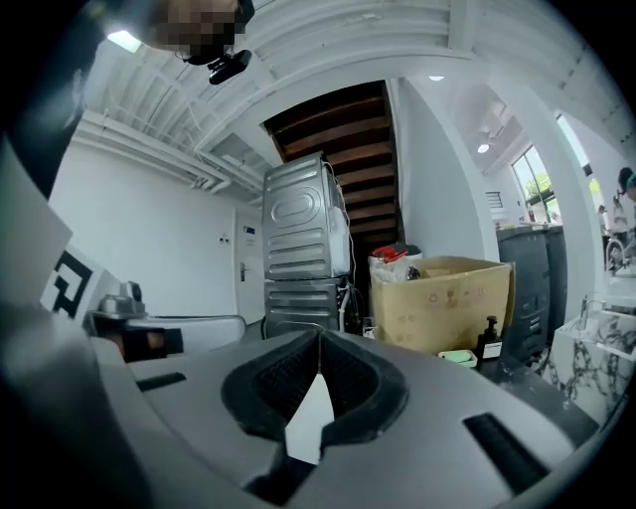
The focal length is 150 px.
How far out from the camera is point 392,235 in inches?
90.71

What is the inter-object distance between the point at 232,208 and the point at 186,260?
3.882ft

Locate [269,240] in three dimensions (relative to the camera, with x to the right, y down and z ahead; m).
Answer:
(-0.333, -0.097, 0.970)

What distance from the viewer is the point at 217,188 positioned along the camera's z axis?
6.139ft

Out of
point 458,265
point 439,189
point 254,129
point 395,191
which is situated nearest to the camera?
point 458,265

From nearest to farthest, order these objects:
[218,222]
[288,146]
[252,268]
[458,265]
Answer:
[458,265] < [288,146] < [218,222] < [252,268]

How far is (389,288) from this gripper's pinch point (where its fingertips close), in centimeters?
42.9

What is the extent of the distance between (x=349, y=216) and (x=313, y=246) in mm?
1426

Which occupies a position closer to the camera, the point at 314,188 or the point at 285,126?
the point at 314,188

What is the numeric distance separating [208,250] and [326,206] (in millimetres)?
1962

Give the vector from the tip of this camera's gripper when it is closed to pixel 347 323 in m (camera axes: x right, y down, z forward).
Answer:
(0.169, 0.351, 0.719)

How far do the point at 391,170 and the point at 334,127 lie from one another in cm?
79.6

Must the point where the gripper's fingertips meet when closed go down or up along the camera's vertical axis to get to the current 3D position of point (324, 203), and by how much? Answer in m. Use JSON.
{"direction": "up", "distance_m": 0.357}

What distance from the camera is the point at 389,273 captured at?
0.673 metres

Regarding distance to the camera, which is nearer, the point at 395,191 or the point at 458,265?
the point at 458,265

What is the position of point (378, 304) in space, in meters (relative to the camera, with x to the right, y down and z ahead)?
(0.228, 0.195, 0.547)

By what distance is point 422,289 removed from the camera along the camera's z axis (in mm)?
420

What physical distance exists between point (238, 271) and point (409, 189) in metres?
2.807

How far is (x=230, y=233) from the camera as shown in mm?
2269

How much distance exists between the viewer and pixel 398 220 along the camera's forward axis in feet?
6.764

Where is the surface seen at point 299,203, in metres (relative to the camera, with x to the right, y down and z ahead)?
(-0.127, -0.324, 0.913)

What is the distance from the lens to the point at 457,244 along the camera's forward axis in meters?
0.755

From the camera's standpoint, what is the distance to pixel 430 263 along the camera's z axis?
841 millimetres

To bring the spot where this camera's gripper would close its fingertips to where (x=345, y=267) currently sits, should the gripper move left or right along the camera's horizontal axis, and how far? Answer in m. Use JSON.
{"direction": "right", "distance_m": 0.165}

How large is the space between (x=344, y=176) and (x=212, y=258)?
2154mm

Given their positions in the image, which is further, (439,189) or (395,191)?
(395,191)

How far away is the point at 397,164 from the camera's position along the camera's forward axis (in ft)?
4.703
